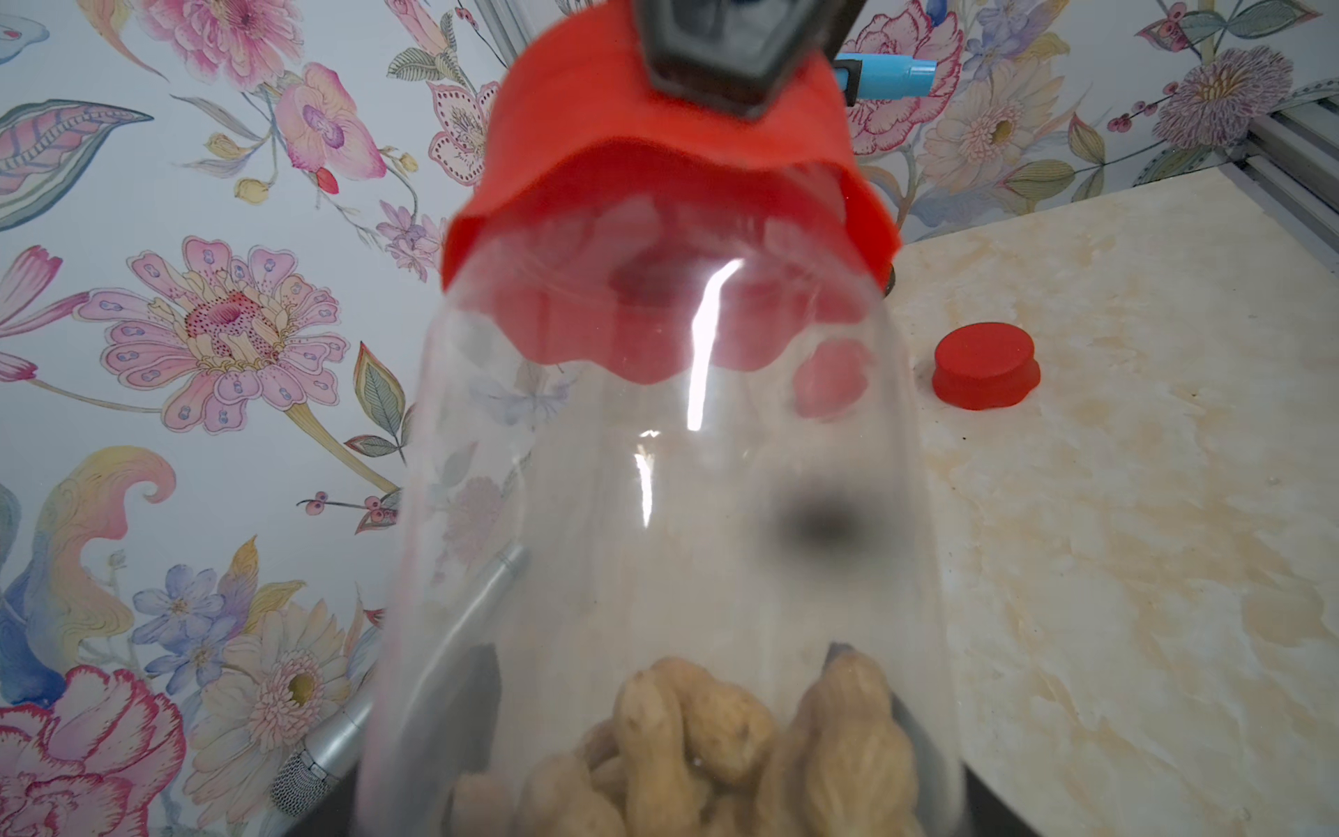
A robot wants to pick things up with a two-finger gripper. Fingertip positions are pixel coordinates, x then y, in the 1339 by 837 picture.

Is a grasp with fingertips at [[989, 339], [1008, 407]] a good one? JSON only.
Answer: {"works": true}

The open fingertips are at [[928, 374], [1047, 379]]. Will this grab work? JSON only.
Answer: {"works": true}

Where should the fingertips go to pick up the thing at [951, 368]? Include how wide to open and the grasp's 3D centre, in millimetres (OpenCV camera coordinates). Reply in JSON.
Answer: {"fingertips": [[921, 377], [1054, 369]], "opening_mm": 90, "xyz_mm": [261, -26, 382]}

